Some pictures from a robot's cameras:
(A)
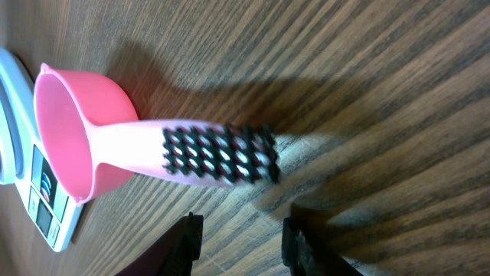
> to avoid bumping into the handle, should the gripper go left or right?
right
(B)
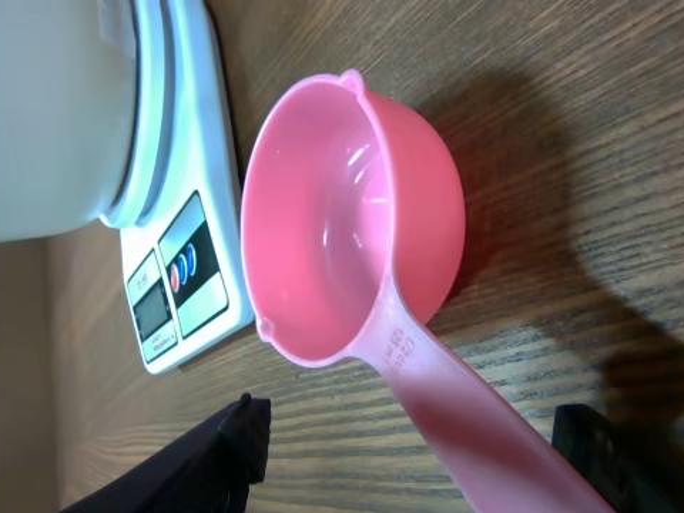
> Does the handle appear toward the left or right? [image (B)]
right
